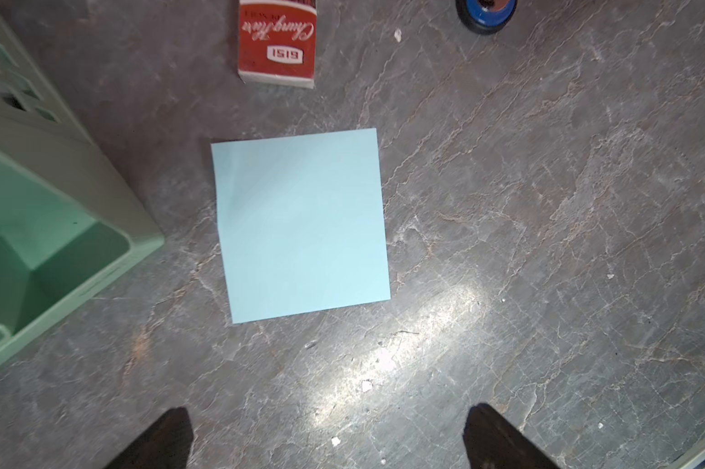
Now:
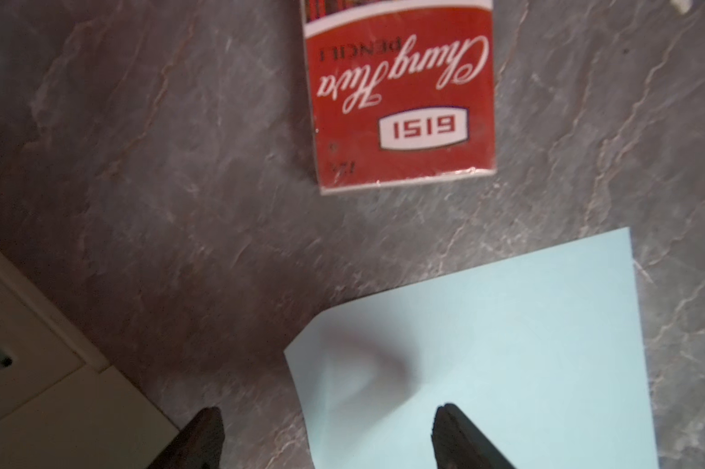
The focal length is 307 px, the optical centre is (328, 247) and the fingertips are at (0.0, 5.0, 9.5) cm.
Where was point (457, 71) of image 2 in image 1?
[300, 34]
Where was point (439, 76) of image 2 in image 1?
[293, 34]
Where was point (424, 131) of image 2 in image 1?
[285, 56]
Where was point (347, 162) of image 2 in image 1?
[251, 61]
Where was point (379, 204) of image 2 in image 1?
[268, 94]
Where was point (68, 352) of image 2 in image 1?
[83, 135]
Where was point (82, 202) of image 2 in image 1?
[107, 58]
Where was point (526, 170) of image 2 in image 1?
[335, 93]
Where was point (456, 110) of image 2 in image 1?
[298, 50]
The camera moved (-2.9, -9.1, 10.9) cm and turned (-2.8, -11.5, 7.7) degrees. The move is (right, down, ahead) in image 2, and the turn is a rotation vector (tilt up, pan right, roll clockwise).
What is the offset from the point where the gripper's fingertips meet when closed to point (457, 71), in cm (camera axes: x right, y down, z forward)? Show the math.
In image 1: (300, 34)
Lens distortion: small
With the camera's turn undone = (300, 34) rotated by (2.8, 11.5, -7.7) degrees = (332, 14)
Parallax in x = 332 − 457 = -125 px
Pixels from centre = 332 − 328 = 4 px
Depth = (focal length × move right − pixels from centre × move ahead) ÷ parallax = (307 × (-2.9) − 4 × 10.9) ÷ (-125) = (-890.3 − 43.6) ÷ (-125) = -933.9 ÷ (-125) = 7.5 cm
Right of the camera ≈ 3.1 cm
Down from the camera ≈ -4.0 cm
Offset = (right, down, depth) − fingertips = (3.1, -4.0, 7.5) − (0.0, 5.0, 9.5) = (3.1, -9.0, -2.0) cm
Between the fingers? no
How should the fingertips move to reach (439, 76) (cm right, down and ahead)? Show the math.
In image 1: (293, 34)
Lens distortion: small
With the camera's turn undone = (293, 34) rotated by (2.8, 11.5, -7.7) degrees = (325, 17)
Parallax in x = 325 − 439 = -114 px
Pixels from centre = 325 − 328 = -3 px
Depth = (focal length × move right − pixels from centre × move ahead) ÷ parallax = (307 × (-2.9) − (-3) × 10.9) ÷ (-114) = (-890.3 − (-32.7)) ÷ (-114) = -857.6 ÷ (-114) = 7.5 cm
Right of the camera ≈ 2.7 cm
Down from the camera ≈ -3.9 cm
Offset = (right, down, depth) − fingertips = (2.7, -3.9, 7.5) − (0.0, 5.0, 9.5) = (2.7, -8.9, -2.0) cm
Between the fingers? no
